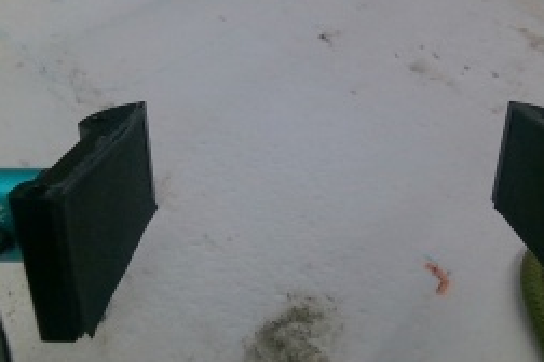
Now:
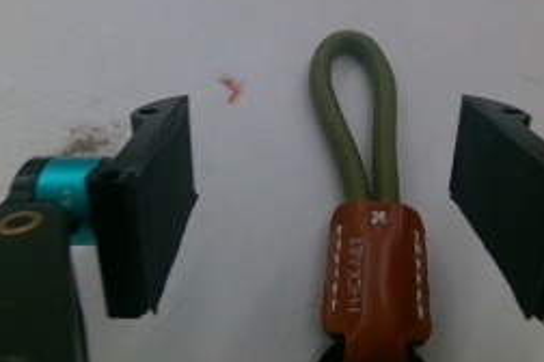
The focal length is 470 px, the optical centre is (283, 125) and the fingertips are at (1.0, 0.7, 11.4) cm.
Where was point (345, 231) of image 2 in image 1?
out of view
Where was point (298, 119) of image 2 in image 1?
[510, 326]
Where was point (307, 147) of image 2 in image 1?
out of view
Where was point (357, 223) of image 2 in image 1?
out of view
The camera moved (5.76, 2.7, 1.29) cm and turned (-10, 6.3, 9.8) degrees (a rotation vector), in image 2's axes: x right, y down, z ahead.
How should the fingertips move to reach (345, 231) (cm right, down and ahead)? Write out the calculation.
Same point in image 1: out of view, so can't triangulate
Estimated depth ~ 11.9 cm
Right of the camera = (x - centre x) * depth / focal length = (345 - 283) * 11.9 / 470 = 1.6 cm
Down from the camera = (y - centre y) * depth / focal length = (231 - 125) * 11.9 / 470 = 2.7 cm
From the fingertips = (right, down, depth) - fingertips = (1.6, 2.7, 11.9) - (1.0, 0.7, 11.4) = (0.6, 2.0, 0.5) cm
If I closed now, would that point be between the fingertips? no
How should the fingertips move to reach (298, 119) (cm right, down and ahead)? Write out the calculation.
Same point in image 1: (510, 326)
Lens distortion: small
Corrected for the turn = (510, 326) rotated by (10, -6.3, -9.8) degrees = (461, 196)
Parallax in x = 461 - 298 = 163 px
Pixels from centre = 461 - 283 = 178 px
Depth = (focal length * move right - pixels from centre * move ahead) / parallax = (470 * 5.76 - 178 * 1.29) / 163 = (2707.2 - 229.62) / 163 = 2477.58 / 163 = 15.2 cm
Right of the camera = (x - centre x) * depth / focal length = (298 - 283) * 15.2 / 470 = 0.5 cm
Down from the camera = (y - centre y) * depth / focal length = (119 - 125) * 15.2 / 470 = -0.2 cm
From the fingertips = (right, down, depth) - fingertips = (0.5, -0.2, 15.2) - (1.0, 0.7, 11.4) = (-0.5, -0.9, 3.8) cm
If I closed now, would that point be between the fingertips? no
